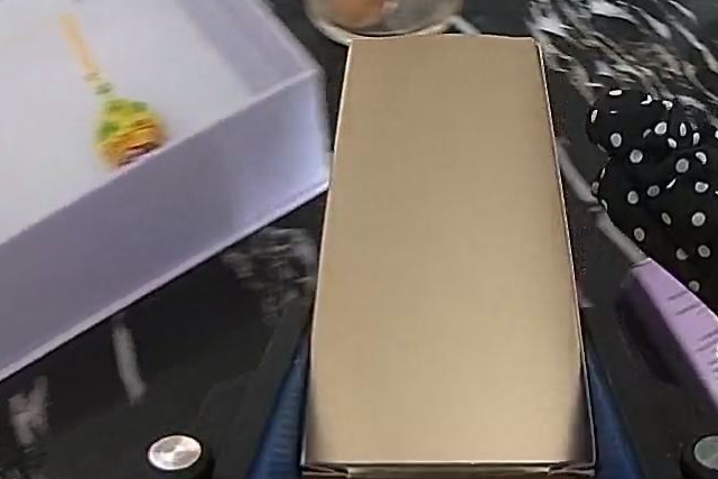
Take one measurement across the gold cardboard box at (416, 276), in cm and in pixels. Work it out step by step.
Actual size ≈ 4.4 cm
Edge pixels: (318, 276), (574, 276)
Size in the image = 574 - 318 = 256 px
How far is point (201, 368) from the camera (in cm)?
20.9
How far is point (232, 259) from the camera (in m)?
0.236
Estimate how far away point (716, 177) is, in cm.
14.6
